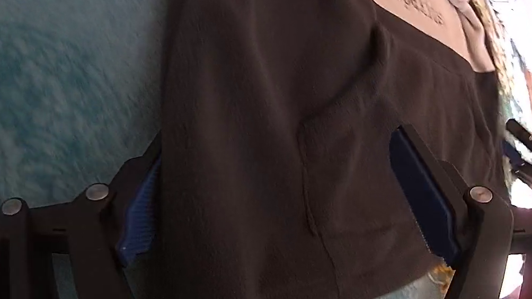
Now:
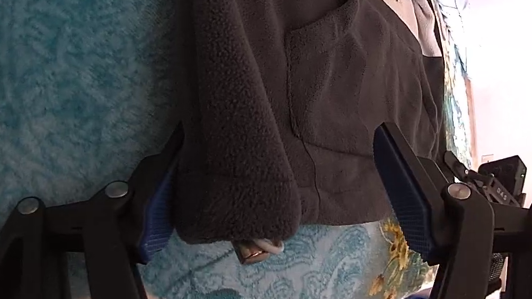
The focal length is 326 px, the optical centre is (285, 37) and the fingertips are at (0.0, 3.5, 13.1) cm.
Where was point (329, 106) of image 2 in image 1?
[356, 189]
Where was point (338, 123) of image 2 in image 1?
[368, 202]
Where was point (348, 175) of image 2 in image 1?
[381, 250]
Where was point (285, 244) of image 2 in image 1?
out of view
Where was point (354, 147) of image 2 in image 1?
[389, 220]
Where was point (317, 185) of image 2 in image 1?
[338, 277]
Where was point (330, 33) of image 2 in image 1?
[354, 108]
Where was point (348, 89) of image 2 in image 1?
[383, 155]
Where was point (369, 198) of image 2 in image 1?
[407, 262]
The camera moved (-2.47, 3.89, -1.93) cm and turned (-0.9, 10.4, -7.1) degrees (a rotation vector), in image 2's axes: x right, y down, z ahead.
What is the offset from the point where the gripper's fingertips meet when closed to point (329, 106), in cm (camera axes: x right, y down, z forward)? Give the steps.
Match in image 1: (356, 189)
Lens distortion: too large to triangulate
Depth ≈ 17.2 cm
Right of the camera = (x - centre x) * depth / focal length = (329 - 285) * 17.2 / 326 = 2.3 cm
Down from the camera = (y - centre y) * depth / focal length = (106 - 37) * 17.2 / 326 = 3.6 cm
Offset = (right, down, depth) - fingertips = (2.3, 3.6, 17.2) - (0.0, 3.5, 13.1) = (2.3, 0.1, 4.1) cm
If I closed now, would that point be between the fingertips? no
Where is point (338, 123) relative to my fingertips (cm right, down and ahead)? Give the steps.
Match in image 1: (368, 202)
Lens distortion: too large to triangulate
Depth ≈ 17.3 cm
Right of the camera ≈ 2.9 cm
Down from the camera ≈ 4.7 cm
Offset = (right, down, depth) - fingertips = (2.9, 4.7, 17.3) - (0.0, 3.5, 13.1) = (2.9, 1.2, 4.2) cm
If I closed now, would that point be between the fingertips? no
